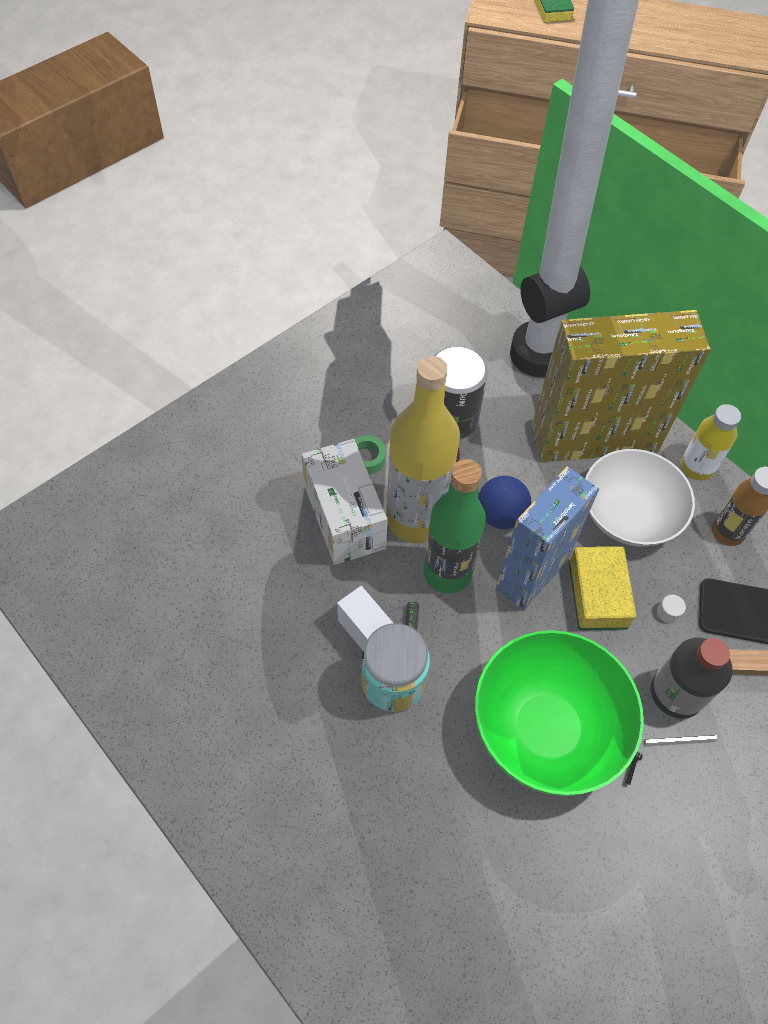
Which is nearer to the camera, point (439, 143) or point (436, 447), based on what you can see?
point (436, 447)

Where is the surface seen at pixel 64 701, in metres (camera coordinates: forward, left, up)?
(1.874, 0.647, -0.384)

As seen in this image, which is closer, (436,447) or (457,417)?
(436,447)

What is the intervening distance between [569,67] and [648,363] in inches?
45.32

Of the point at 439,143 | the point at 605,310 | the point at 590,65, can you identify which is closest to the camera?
the point at 590,65

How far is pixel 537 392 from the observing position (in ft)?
4.179

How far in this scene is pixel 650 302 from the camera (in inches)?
58.29

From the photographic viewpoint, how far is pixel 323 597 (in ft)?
3.657

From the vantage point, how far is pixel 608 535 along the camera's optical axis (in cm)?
113.0

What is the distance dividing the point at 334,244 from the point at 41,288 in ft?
2.558

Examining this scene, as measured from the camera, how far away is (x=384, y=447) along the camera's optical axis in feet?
3.938

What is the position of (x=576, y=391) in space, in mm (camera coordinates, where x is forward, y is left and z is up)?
(1085, -226, 141)

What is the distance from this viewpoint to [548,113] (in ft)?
4.638

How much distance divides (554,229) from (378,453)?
352 mm

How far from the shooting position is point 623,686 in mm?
1018

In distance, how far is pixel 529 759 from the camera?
3.340 ft

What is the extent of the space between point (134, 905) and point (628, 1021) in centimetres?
107.4
